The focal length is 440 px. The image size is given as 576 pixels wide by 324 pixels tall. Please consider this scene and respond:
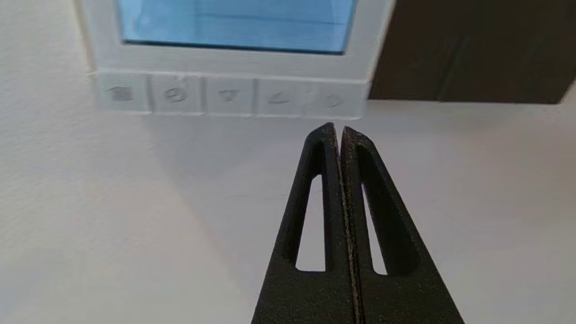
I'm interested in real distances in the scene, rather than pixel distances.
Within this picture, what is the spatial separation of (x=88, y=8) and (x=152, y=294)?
0.178m

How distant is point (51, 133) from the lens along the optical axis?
165 millimetres

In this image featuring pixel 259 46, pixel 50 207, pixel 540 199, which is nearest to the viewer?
pixel 259 46

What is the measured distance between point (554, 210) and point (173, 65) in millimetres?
212

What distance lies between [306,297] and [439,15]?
0.322ft

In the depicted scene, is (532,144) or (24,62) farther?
(532,144)

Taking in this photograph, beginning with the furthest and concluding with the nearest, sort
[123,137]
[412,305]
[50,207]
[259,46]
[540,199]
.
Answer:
[540,199] → [50,207] → [123,137] → [259,46] → [412,305]

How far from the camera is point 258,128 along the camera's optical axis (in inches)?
6.79

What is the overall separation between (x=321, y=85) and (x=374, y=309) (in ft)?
0.262

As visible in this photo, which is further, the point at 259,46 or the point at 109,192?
the point at 109,192

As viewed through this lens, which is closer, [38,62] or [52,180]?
[38,62]

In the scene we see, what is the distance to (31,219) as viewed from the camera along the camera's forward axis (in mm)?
196

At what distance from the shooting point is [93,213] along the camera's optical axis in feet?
0.648

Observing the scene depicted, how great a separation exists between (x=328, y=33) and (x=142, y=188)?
10.9cm

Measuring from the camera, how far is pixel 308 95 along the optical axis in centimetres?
14.1

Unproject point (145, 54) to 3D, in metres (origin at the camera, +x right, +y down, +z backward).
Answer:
(-0.041, -0.031, -0.126)

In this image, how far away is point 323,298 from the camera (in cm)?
8.0

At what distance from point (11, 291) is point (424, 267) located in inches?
9.09

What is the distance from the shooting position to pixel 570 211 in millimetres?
234

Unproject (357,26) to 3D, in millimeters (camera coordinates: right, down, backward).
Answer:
(20, -39, -126)

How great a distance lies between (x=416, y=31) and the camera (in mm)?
137

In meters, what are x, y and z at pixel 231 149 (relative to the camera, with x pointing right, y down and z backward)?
(-0.023, -0.005, -0.179)

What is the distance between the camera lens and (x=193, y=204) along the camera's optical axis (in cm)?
20.0
